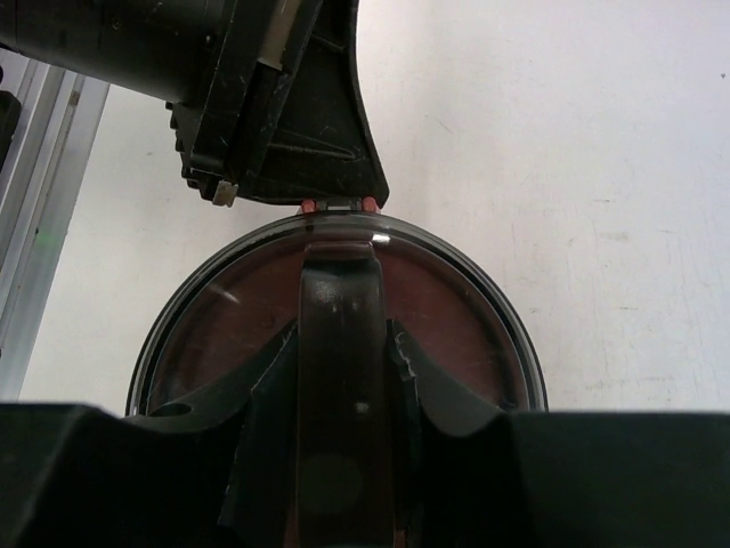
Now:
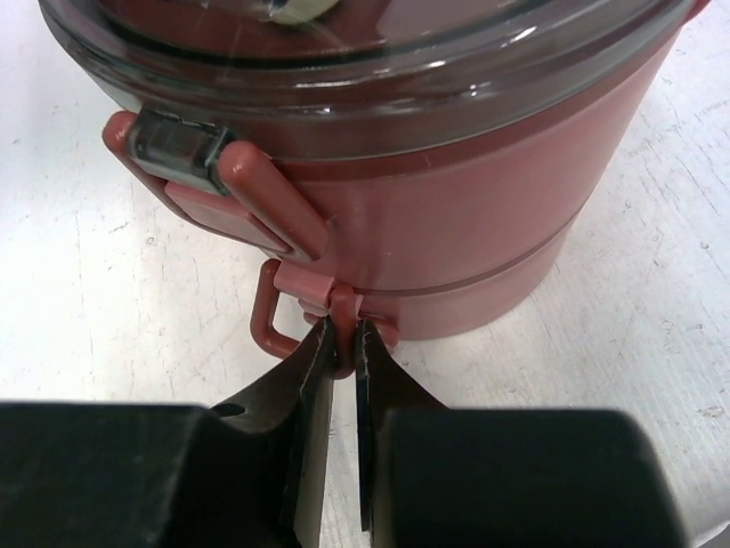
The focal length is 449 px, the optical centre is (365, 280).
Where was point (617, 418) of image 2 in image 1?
on the gripper
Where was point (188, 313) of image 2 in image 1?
hidden
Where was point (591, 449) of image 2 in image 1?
on the gripper
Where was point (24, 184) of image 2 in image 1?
[148, 197]
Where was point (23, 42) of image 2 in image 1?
hidden
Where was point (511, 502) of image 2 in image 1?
on the gripper
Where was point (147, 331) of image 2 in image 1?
hidden
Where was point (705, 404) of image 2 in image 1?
out of view
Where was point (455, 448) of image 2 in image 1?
on the gripper
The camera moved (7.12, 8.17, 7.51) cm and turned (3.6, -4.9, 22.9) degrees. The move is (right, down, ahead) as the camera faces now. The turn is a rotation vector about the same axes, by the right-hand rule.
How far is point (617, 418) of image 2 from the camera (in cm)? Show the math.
Match in image 1: it moves with the camera, so can't triangulate
Depth ≈ 3.4 cm
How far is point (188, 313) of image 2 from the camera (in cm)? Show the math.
Match in image 1: hidden, so can't triangulate
Depth ≈ 22.4 cm
